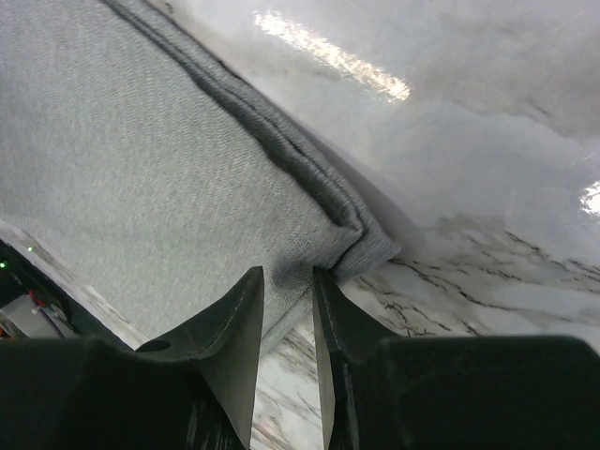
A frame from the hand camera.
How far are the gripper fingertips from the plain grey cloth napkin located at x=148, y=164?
~9.2 cm

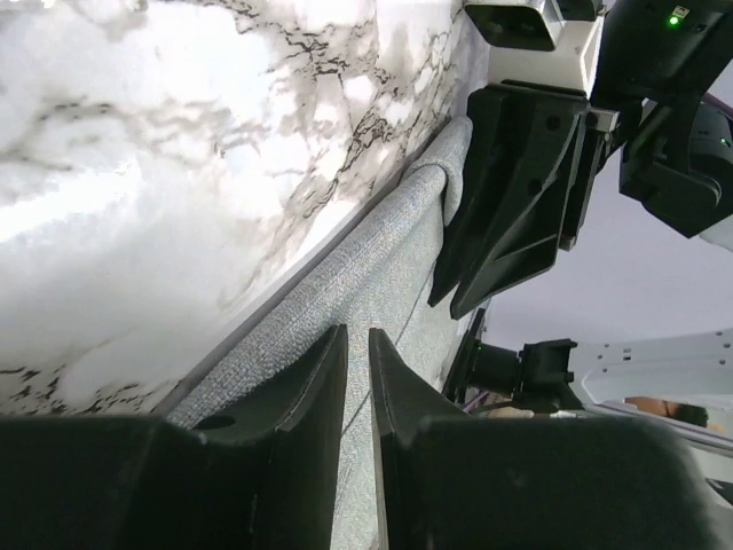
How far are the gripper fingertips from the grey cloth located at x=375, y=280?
~2.9 cm

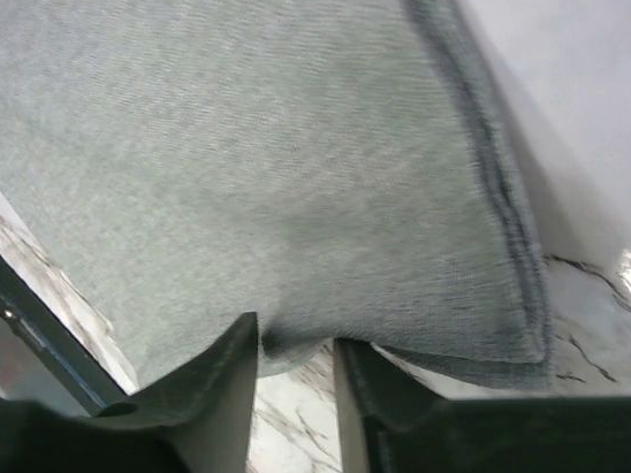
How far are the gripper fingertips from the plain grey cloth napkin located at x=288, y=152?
~5.5 cm

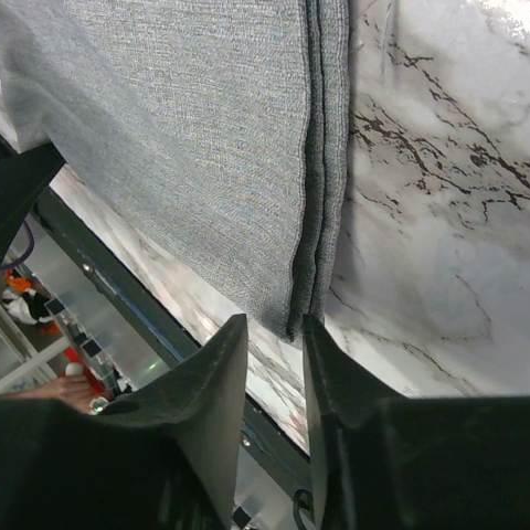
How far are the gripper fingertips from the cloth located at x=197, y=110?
~7.4 cm

